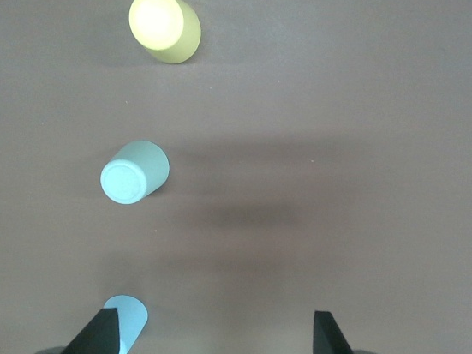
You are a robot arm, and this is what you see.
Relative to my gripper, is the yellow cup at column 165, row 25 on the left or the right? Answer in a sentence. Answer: In the photo, the yellow cup at column 165, row 25 is found to the left of the gripper.
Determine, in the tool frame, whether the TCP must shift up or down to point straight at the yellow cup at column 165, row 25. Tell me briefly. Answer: Move the gripper up.
